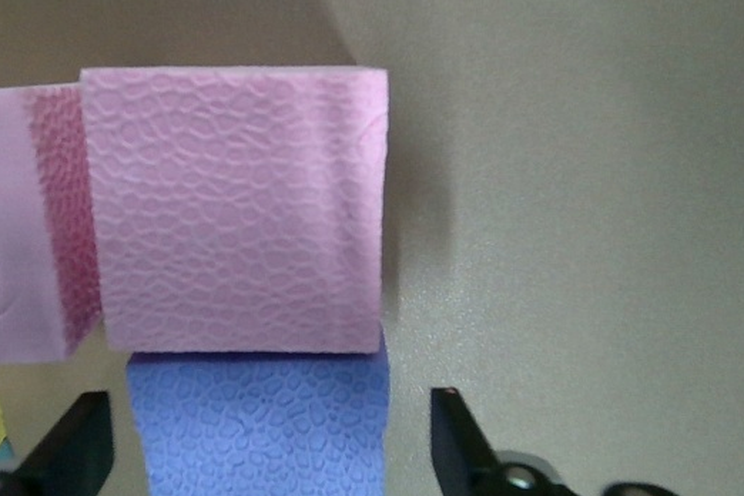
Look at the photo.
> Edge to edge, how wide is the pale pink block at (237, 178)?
About 5.8 centimetres.
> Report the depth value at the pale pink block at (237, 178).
About 10.9 centimetres.
